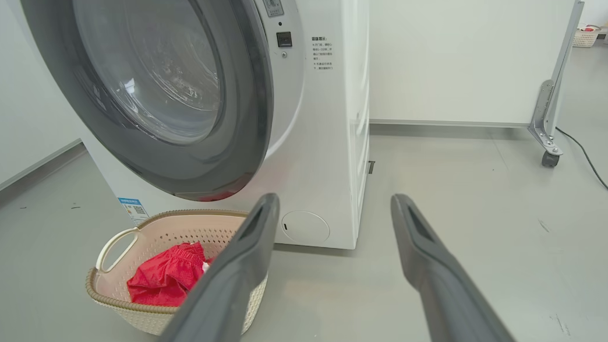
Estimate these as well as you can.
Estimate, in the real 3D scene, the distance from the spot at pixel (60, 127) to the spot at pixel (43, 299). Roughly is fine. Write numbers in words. eighty centimetres
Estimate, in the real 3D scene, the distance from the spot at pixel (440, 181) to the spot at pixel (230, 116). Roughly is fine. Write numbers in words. sixty-nine centimetres
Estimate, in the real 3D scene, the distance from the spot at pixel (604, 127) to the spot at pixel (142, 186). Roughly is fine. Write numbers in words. one hundred fifty-seven centimetres
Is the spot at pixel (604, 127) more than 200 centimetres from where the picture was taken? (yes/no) no
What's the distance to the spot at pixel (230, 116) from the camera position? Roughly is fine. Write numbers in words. thirty-nine centimetres
